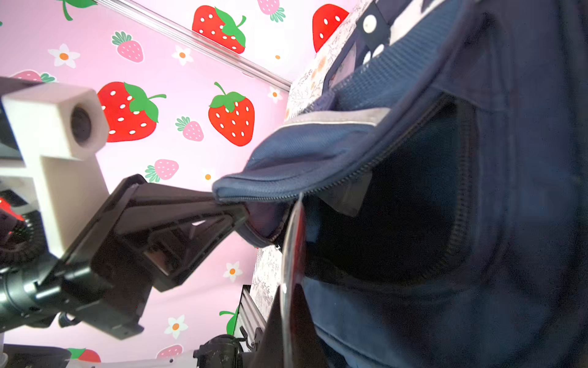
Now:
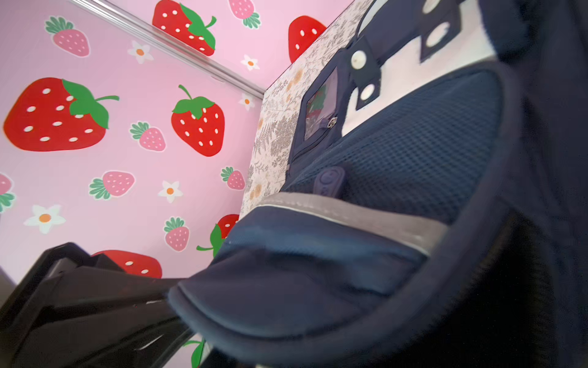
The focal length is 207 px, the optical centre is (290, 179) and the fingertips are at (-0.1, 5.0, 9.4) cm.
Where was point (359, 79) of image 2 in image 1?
[371, 43]
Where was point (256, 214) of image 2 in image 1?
[273, 134]
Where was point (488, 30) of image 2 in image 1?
out of view
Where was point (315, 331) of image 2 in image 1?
[308, 171]
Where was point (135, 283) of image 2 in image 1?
[185, 191]
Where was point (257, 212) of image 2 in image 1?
[275, 133]
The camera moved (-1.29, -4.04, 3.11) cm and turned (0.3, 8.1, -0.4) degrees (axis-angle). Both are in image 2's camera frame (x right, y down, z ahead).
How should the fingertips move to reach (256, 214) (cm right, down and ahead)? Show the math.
In image 1: (273, 134)
Lens distortion: small
Without the rotation = (273, 134) rotated by (-0.3, -8.1, 0.4) degrees = (243, 134)
Shift in y = 134 − 214 = -80 px
Pixels from centre = 134 − 179 = -45 px
Depth = (focal length × move down − pixels from centre × move ahead) / shift = (207 × (-4.04) − (-45) × 3.11) / (-80) = (-836.28 − (-139.95)) / (-80) = -696.33 / (-80) = 8.7 cm
Right of the camera = (x − centre x) × depth / focal length = (256 − 290) × 8.7 / 207 = -1.4 cm
Down from the camera = (y − centre y) × depth / focal length = (214 − 179) × 8.7 / 207 = 1.5 cm
Offset = (right, down, depth) − fingertips = (-1.4, 1.5, 8.7) − (-0.1, 5.0, 9.4) = (-1.3, -3.5, -0.7) cm
Between the fingers? no
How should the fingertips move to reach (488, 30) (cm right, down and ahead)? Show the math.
In image 1: out of view, so can't triangulate
Estimated depth ≈ 11.3 cm
Right of the camera ≈ 10.8 cm
Down from the camera ≈ -7.6 cm
Offset = (right, down, depth) − fingertips = (10.8, -7.6, 11.3) − (-0.1, 5.0, 9.4) = (10.9, -12.6, 1.9) cm
Between the fingers? no
